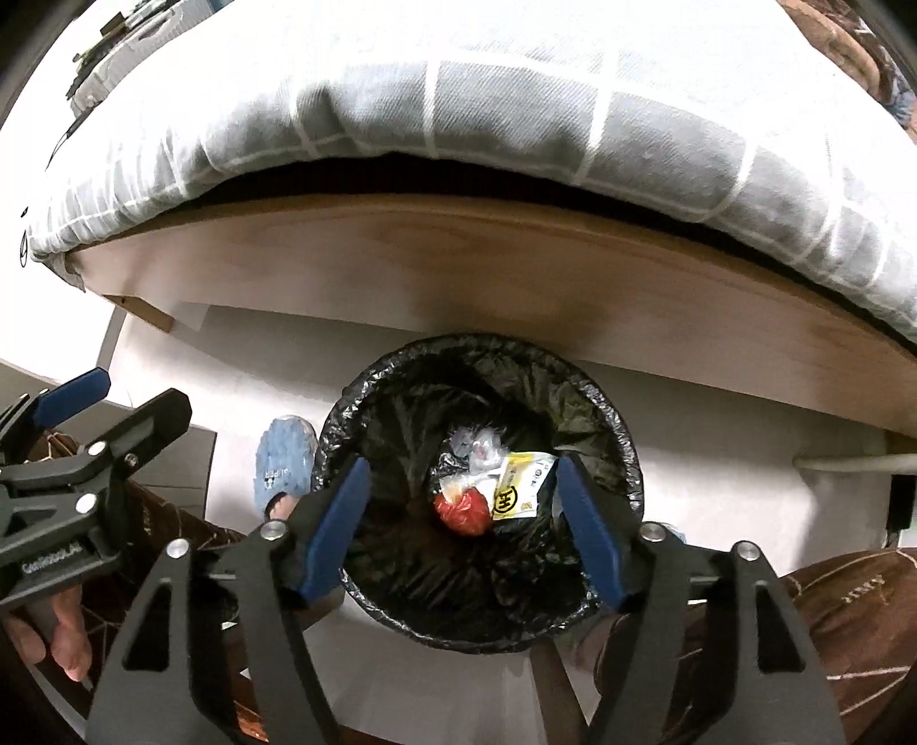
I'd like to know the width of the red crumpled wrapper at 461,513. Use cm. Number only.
7.0
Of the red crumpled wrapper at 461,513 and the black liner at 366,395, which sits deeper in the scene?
red crumpled wrapper
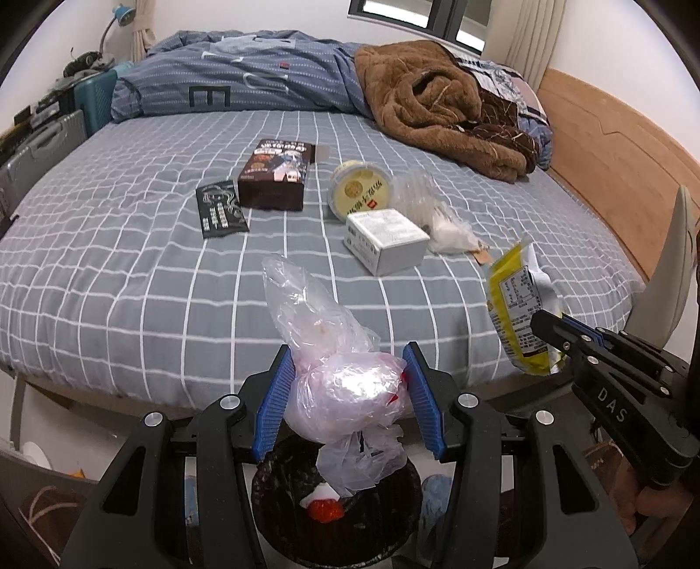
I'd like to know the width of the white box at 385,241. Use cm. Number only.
9.5
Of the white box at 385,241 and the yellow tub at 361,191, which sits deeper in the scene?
yellow tub
